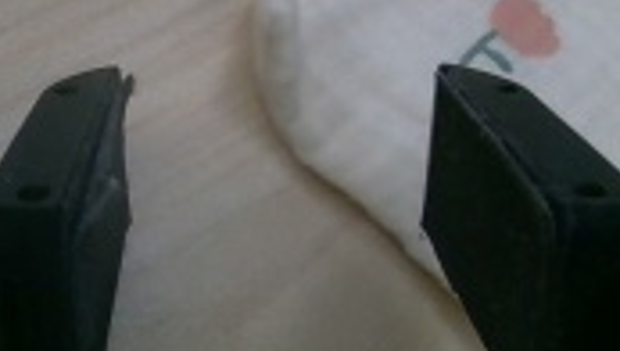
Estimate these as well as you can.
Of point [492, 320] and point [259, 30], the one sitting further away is point [259, 30].
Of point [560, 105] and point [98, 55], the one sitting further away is point [560, 105].
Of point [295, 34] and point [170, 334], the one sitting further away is point [295, 34].
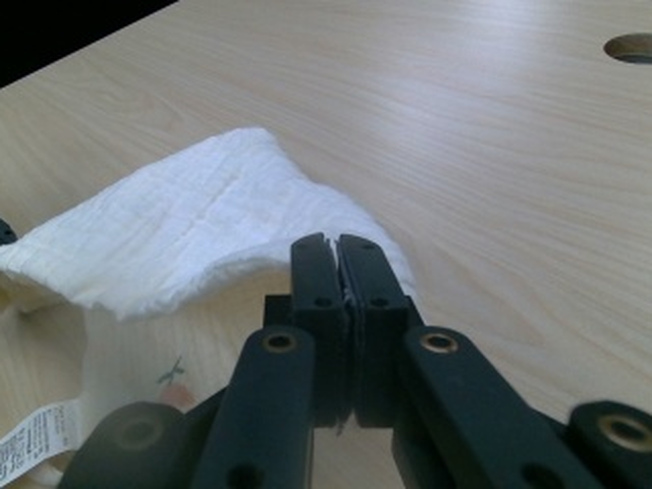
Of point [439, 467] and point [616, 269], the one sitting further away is point [616, 269].
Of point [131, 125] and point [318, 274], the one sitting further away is point [131, 125].
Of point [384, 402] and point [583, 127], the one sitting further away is point [583, 127].
